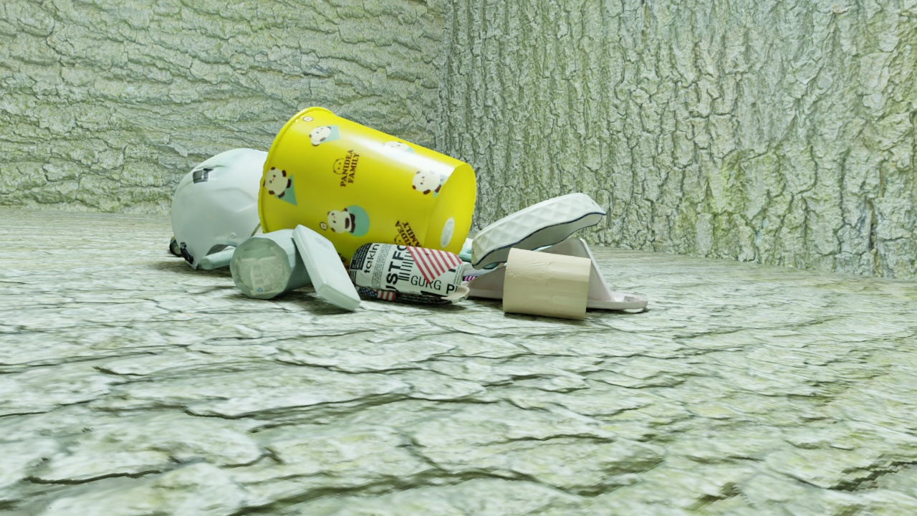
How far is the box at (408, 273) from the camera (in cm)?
88.1
